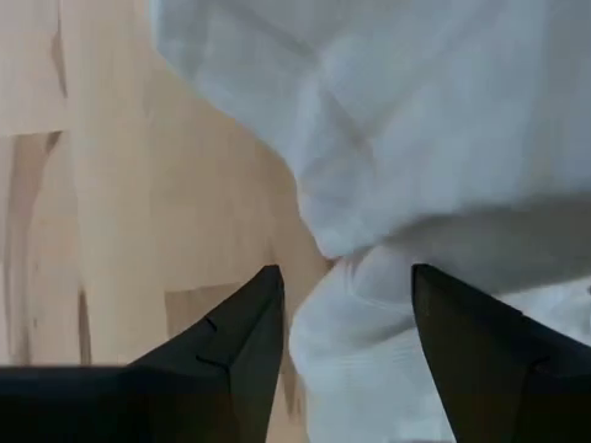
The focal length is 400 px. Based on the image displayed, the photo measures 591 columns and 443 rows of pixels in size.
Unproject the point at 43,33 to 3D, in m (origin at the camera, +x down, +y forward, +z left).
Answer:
(-0.112, 0.239, 0.150)

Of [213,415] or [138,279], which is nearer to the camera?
[213,415]

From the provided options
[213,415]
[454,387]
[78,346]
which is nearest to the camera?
[213,415]

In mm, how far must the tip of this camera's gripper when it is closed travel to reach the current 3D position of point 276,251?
130

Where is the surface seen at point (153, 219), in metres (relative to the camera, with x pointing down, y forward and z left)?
(-0.001, 0.234, 0.083)

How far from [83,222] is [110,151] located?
0.143 feet

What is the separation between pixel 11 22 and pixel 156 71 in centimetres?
8.9

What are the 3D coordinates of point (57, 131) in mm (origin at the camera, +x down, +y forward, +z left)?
(-53, 235, 139)

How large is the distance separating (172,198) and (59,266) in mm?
74

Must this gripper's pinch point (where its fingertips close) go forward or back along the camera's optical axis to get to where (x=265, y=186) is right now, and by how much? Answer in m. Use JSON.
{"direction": "forward", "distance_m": 0.130}

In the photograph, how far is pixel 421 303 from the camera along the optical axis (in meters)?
0.10

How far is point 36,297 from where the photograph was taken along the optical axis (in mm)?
227

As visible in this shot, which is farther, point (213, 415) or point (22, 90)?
point (22, 90)

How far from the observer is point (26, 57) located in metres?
0.24

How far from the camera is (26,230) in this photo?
0.753 feet

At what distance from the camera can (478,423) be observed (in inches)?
2.86

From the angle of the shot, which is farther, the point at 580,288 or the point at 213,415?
the point at 580,288

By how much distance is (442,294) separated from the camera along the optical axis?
0.09 m

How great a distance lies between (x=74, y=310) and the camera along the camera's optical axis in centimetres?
22.8

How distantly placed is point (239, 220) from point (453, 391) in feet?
0.56

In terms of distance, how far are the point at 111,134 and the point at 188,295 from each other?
10.6 cm

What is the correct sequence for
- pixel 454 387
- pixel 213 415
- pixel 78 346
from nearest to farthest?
1. pixel 213 415
2. pixel 454 387
3. pixel 78 346

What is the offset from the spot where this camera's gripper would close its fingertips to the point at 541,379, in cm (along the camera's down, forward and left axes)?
(0.4, -5.4, -2.1)

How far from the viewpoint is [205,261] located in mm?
234

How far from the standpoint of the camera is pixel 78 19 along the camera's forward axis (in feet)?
0.79

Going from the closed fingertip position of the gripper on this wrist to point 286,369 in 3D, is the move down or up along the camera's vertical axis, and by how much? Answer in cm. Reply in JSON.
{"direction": "down", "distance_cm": 6.9}

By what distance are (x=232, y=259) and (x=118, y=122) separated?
4.15 inches
